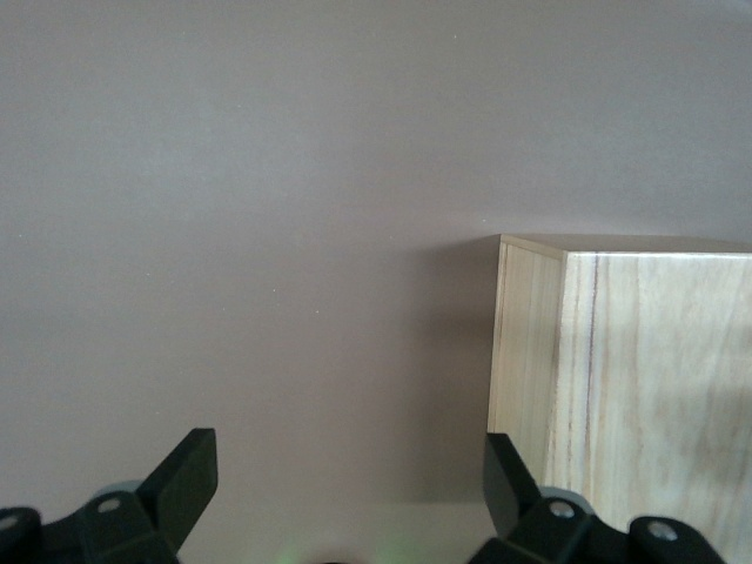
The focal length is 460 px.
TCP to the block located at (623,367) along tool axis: 27 centimeters
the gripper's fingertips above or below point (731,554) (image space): above
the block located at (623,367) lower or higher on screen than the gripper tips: higher
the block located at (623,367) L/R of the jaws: right
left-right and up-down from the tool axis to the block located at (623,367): right: 24 centimeters and down: 4 centimeters
